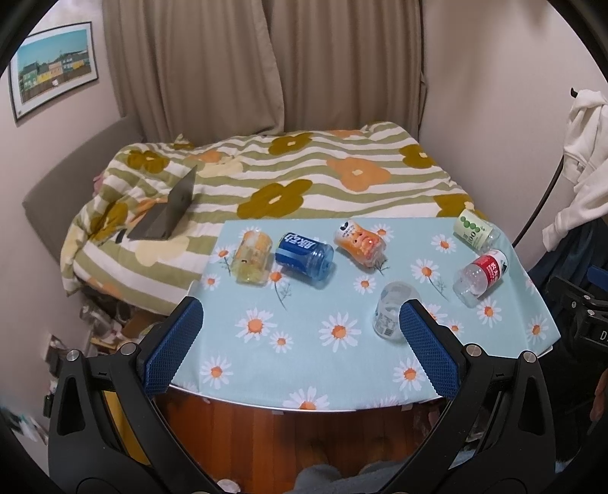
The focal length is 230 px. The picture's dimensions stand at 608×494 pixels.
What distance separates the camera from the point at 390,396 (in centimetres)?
24.8

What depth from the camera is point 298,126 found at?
5.039ft

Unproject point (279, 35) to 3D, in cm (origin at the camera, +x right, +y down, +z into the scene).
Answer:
(-14.2, -119.2, 103.8)

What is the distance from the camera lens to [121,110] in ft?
3.927

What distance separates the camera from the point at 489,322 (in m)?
0.297

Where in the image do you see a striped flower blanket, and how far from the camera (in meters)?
(304, 179), 0.954 meters

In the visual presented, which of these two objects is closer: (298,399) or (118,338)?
(298,399)

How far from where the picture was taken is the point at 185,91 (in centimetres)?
128.7

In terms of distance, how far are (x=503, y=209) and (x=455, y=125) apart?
56.0 cm

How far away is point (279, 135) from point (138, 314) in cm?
131.6

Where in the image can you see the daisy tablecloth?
(342,364)

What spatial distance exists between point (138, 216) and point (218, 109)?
3.030 feet

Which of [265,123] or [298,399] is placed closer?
[298,399]

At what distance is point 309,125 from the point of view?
1535 mm

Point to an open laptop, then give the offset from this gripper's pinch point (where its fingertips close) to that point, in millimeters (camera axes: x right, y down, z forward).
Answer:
(171, 212), offset (-488, -108, 645)

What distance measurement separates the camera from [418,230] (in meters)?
0.482

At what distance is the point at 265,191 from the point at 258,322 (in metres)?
0.699

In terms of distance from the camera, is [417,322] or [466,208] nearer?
[417,322]

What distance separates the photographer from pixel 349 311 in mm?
360

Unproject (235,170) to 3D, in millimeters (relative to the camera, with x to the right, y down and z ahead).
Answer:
(-336, -312, 1113)
